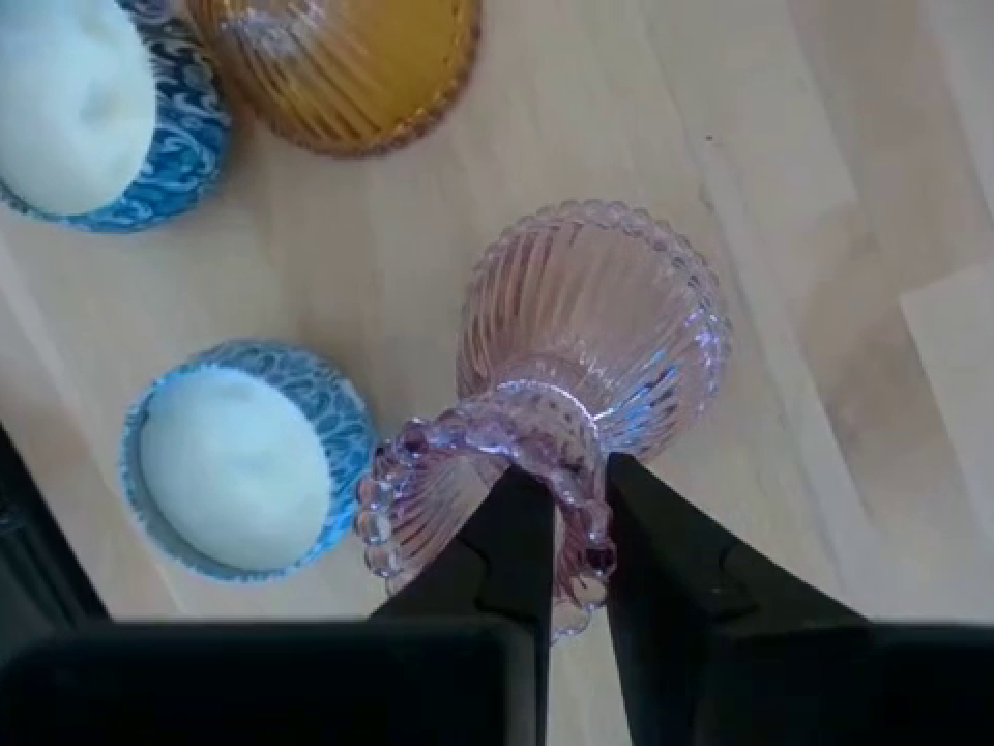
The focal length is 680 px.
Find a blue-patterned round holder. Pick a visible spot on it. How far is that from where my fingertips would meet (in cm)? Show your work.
Where the fingertips would meet: at (581, 484), depth ~ 10.9 cm
Blue-patterned round holder: at (278, 363), depth ~ 17.0 cm
Ahead = object depth - fingertip depth = 17.0 - 10.9 = 6.1 cm
Right of the fingertips ~ -7.0 cm
Down from the fingertips ~ -2.0 cm
Total distance = sqrt(ahead**2 + right**2 + down**2) = sqrt(6.1**2 + (-7.0)**2 + (-2.0)**2) = 9.5 cm
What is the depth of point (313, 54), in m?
0.146
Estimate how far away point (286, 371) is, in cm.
16.9
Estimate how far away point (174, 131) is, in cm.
15.4
